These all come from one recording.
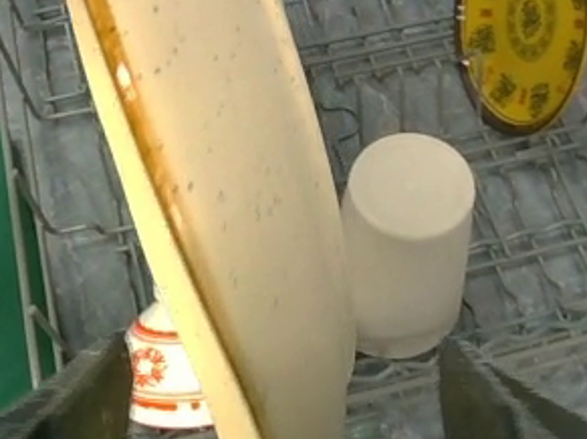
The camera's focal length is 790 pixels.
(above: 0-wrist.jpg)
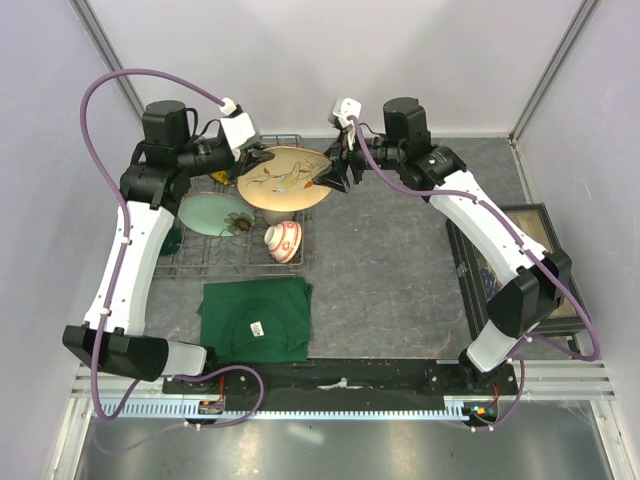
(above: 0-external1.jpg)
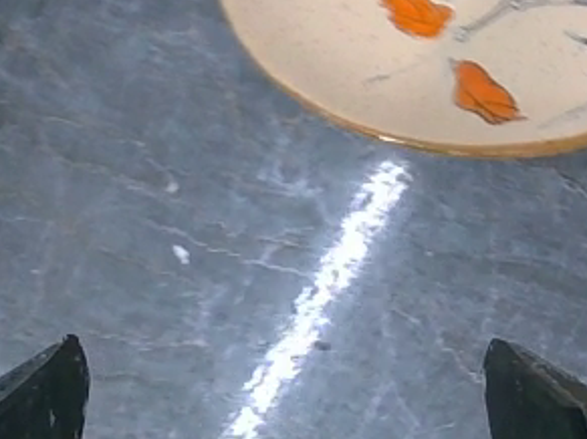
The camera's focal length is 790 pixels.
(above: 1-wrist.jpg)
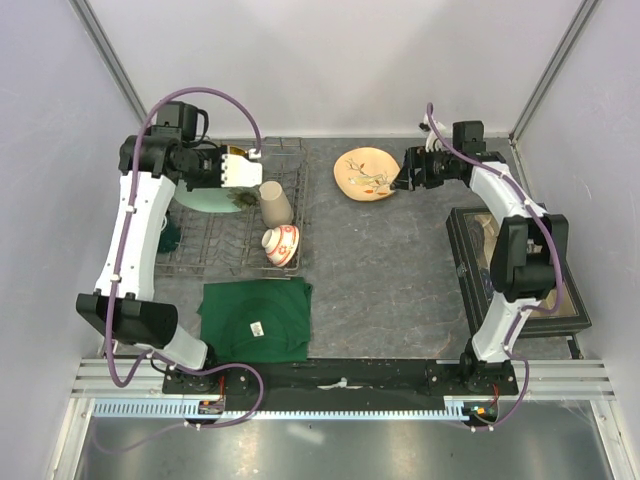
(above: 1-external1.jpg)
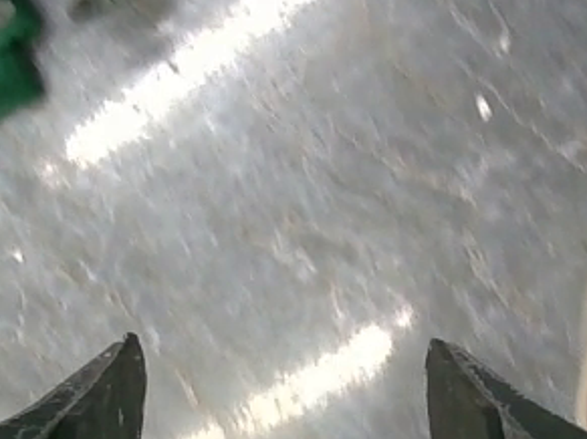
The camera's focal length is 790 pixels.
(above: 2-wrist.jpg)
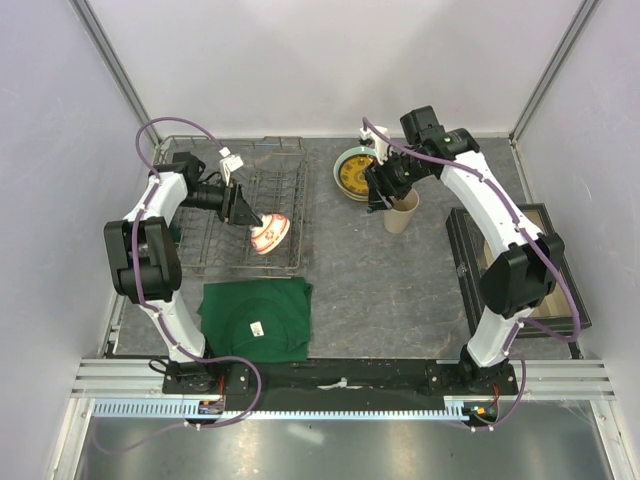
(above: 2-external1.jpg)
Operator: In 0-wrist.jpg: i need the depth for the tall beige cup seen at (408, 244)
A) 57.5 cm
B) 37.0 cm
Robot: B
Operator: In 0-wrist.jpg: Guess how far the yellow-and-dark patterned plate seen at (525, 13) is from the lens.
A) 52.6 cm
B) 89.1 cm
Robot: A
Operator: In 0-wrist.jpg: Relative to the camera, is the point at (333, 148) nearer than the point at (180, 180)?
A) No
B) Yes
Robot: A
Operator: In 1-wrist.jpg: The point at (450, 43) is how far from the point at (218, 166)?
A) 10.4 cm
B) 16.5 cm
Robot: A
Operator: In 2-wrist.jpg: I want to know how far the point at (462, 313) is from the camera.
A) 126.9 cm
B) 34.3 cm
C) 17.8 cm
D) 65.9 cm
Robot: B
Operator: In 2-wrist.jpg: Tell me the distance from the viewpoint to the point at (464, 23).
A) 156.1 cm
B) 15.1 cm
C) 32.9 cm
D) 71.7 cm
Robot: C
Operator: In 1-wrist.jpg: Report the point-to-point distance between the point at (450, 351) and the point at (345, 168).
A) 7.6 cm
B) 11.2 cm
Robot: A
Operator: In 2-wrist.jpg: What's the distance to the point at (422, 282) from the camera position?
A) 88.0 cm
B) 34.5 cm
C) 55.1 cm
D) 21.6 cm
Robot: B
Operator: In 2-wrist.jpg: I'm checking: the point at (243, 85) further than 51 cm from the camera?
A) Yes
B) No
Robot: B
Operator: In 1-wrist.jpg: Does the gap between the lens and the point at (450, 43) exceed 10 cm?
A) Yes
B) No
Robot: A
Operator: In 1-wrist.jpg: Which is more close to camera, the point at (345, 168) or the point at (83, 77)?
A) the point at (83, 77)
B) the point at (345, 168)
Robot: B
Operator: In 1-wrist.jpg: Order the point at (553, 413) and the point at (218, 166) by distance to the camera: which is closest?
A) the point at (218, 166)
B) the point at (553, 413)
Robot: B
